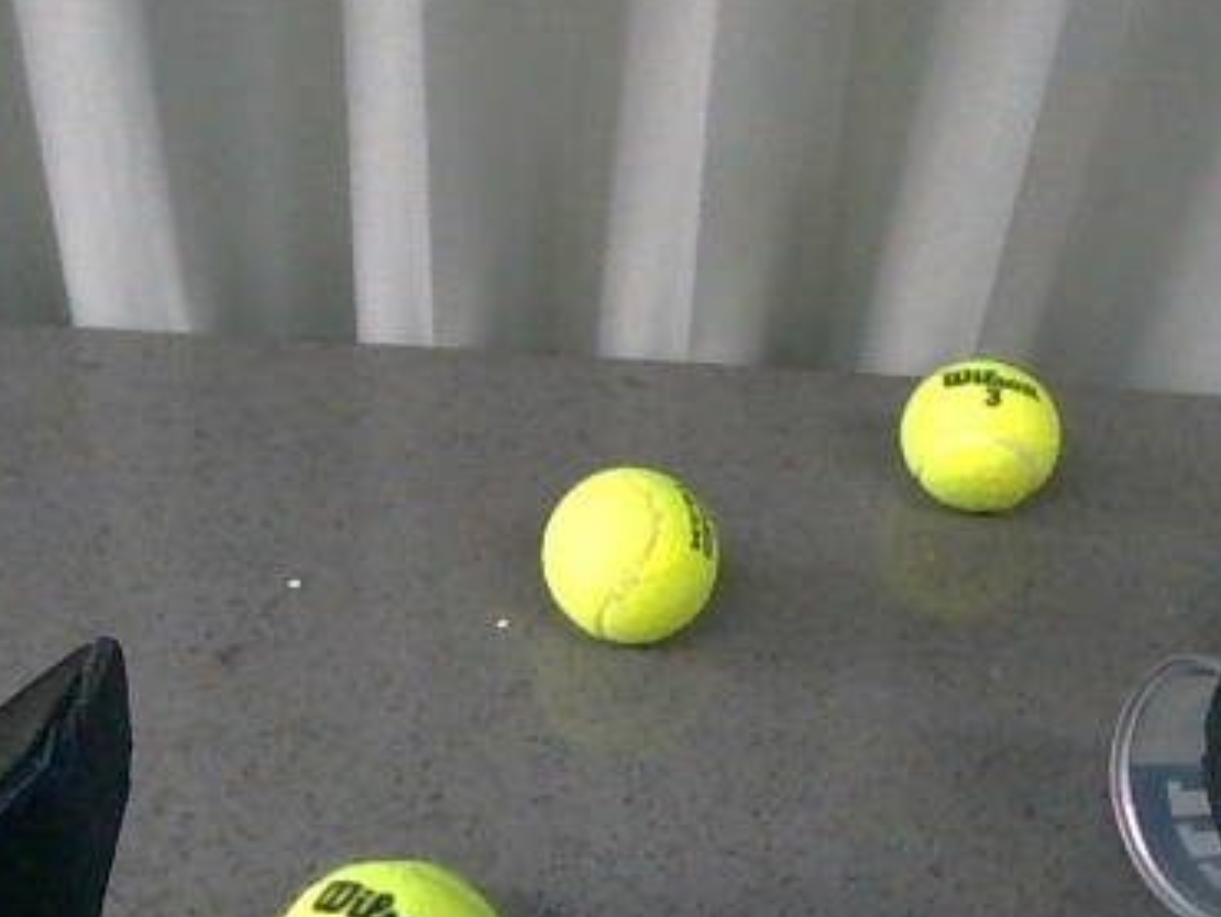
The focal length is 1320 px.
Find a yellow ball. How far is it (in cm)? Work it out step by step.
Position in the image: (981, 417)
Endpoints: (902, 435), (1060, 435)
Size in the image = 1060 - 902 = 158 px
Actual size ≈ 6.8 cm
Distance = focal length × actual size / size in the image = 1320 × 6.8 / 158 = 56.8 cm
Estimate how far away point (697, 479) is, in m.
0.617
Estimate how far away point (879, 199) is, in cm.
67.6
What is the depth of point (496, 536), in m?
0.572
